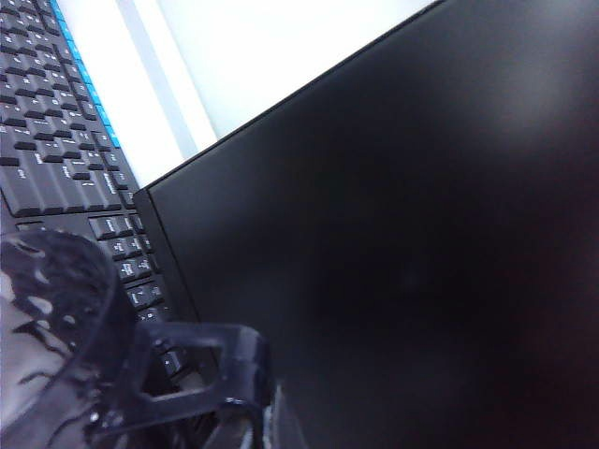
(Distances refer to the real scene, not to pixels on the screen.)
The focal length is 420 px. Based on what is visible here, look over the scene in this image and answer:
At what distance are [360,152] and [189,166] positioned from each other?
0.113m

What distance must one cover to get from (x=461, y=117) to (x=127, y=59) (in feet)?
1.097

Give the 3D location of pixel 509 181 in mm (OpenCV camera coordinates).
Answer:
(99, -20, 206)

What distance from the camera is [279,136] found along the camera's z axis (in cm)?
25.0

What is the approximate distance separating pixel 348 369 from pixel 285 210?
0.097 m

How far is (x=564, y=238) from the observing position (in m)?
0.199

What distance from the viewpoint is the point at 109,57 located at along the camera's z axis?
41.4 cm

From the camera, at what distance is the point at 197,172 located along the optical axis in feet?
0.892

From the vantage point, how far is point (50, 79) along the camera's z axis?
0.359 metres

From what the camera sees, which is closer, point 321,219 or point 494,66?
point 494,66

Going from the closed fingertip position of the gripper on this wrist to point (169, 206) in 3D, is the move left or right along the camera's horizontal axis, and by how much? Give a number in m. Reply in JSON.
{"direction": "left", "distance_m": 0.081}

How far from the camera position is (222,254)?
26.9 cm

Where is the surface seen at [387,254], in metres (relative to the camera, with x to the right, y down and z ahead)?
(0.044, 0.017, 0.230)

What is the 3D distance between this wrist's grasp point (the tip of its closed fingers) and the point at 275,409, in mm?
13

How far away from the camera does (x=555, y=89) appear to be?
0.648ft

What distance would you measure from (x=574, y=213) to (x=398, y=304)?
94mm

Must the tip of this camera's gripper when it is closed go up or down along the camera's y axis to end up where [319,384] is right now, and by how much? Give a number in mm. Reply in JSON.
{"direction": "down", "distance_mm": 57}

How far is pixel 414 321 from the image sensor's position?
226 mm

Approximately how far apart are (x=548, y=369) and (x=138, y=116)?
388mm

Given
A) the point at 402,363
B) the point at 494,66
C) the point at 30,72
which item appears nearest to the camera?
the point at 494,66

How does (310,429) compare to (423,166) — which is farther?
(310,429)

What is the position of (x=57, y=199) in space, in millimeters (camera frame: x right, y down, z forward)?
(-180, -17, 311)

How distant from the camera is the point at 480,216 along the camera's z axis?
0.211m

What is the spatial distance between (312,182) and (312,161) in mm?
12

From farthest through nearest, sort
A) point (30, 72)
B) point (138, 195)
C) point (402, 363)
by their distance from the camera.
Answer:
point (30, 72), point (138, 195), point (402, 363)

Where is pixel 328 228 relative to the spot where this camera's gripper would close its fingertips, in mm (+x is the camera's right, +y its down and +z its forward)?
(22, -34, 146)

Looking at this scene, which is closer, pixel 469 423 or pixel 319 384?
pixel 469 423
